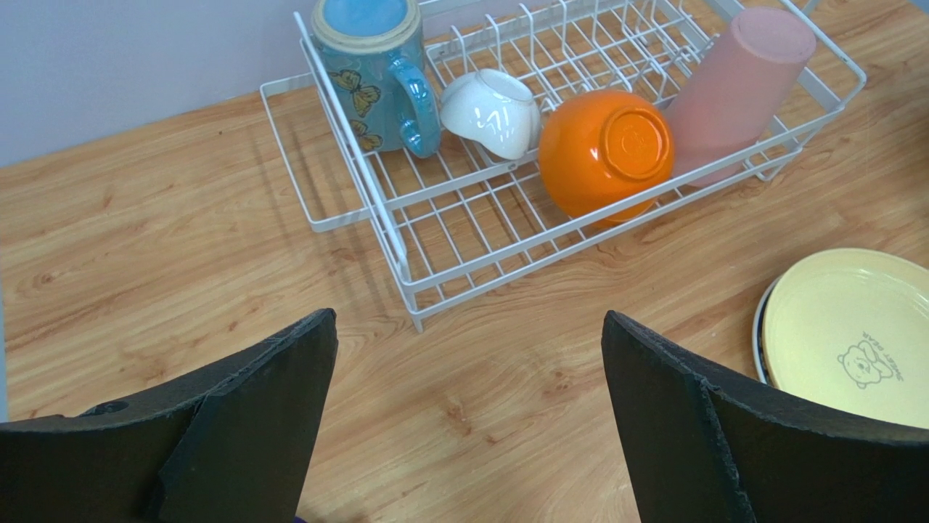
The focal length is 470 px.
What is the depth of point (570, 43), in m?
0.55
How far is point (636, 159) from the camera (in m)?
0.36
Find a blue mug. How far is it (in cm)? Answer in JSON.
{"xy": [366, 30], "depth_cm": 34.7}
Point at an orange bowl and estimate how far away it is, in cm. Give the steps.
Location: (604, 144)
Opposite edges: (540, 172), (664, 120)
Size in the image = √((664 − 540)² + (172 − 120)²) = 134 px
Real size ≈ 10.3 cm
Distance = focal length × real size / size in the image = 470 × 10.3 / 134 = 36.1 cm
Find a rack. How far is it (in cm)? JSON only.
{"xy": [472, 229], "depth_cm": 45.6}
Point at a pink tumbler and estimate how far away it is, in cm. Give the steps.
Location: (723, 107)
Opposite edges: (697, 69), (770, 121)
Size in the image = √((770 − 697)² + (121 − 69)²) = 90 px
Real size ≈ 7.0 cm
Distance = focal length × real size / size in the image = 470 × 7.0 / 90 = 36.6 cm
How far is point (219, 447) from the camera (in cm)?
8.0
